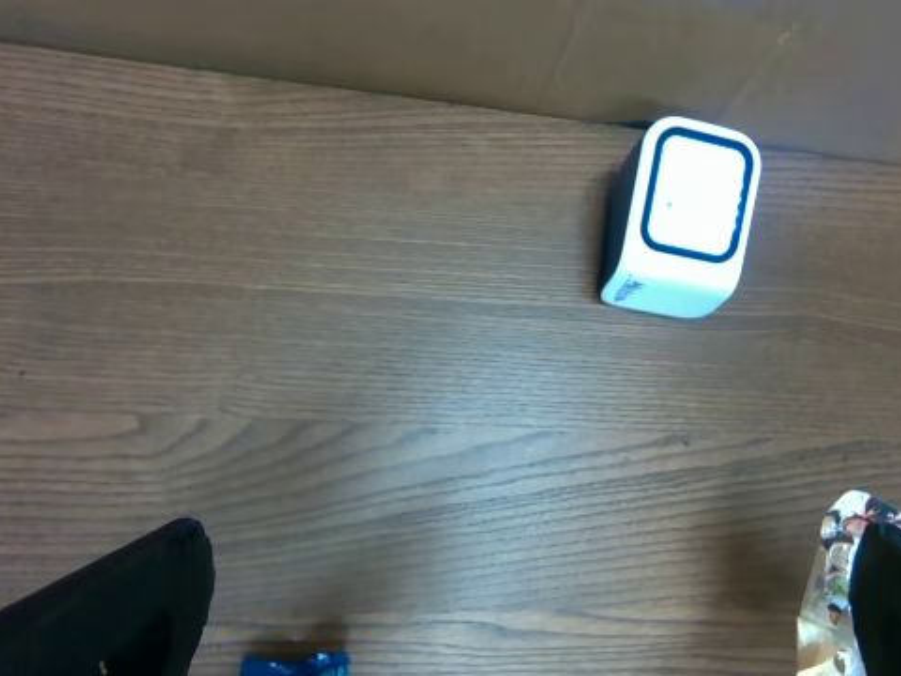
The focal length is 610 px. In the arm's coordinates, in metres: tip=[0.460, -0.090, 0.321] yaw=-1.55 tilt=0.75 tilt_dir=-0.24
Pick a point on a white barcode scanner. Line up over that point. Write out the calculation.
White barcode scanner: pixel (682, 203)
Going straight down, the gripper lands at: (405, 517)
Error right in the image ≈ 0.169 m
Error up in the image ≈ 0.208 m
Image right, in the arm's axes = (cos(yaw), sin(yaw)) = (cos(-1.55), sin(-1.55)) = (0.021, -1.000)
Image up, in the arm's axes = (-sin(yaw), cos(yaw)) = (1.000, 0.021)
Move = error right * image right + error up * image up = 0.169 * (0.021, -1.000) + 0.208 * (1.000, 0.021) = (0.212, -0.165) m
Goal = tip + move = (0.460, -0.090) + (0.212, -0.165) = (0.672, -0.255) m
Length of the move = sqrt(0.212^2 + (-0.165)^2) = 0.269 m
Lined up before the move (within 0.02 m)? 0.269 >= 0.02, so no
